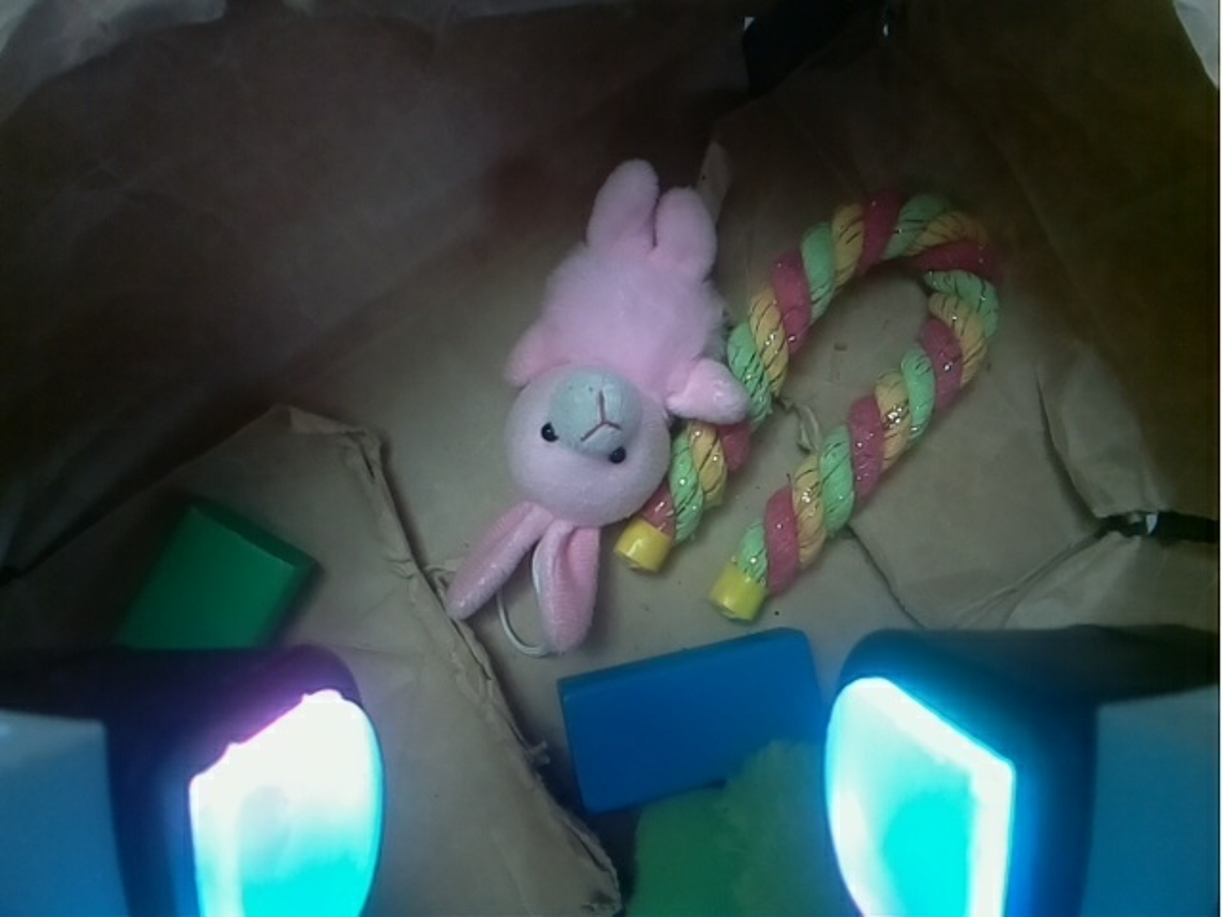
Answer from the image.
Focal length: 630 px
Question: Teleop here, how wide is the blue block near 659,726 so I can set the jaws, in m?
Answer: 0.031 m

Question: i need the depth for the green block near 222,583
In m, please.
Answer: 0.150 m

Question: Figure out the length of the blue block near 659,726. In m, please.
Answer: 0.060 m

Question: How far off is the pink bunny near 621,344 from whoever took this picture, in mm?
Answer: 140 mm

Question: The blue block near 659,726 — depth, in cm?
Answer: 14.7 cm

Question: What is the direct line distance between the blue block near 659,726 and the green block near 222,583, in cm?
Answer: 11.1 cm

